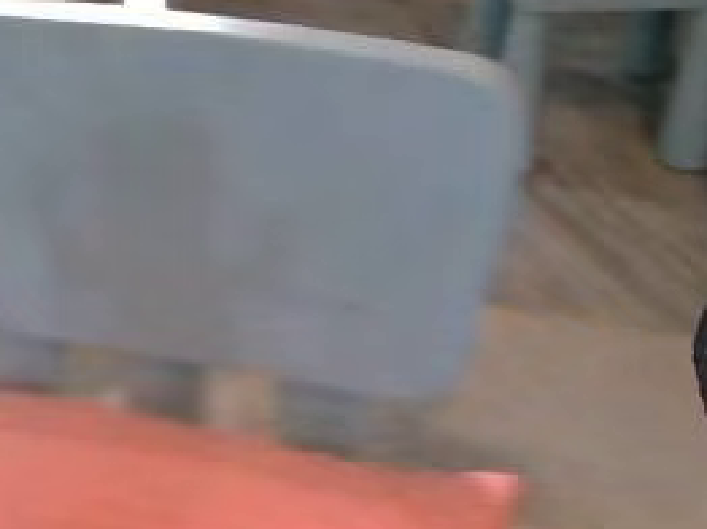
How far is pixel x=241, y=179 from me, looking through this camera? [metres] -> about 0.557 metres
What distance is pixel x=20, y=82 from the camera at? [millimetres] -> about 555 millimetres
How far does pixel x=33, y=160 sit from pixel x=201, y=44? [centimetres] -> about 11.8 centimetres
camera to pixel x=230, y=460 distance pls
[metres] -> about 0.558 metres
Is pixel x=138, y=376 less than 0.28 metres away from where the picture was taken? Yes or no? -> no
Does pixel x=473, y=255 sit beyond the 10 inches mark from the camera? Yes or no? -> yes
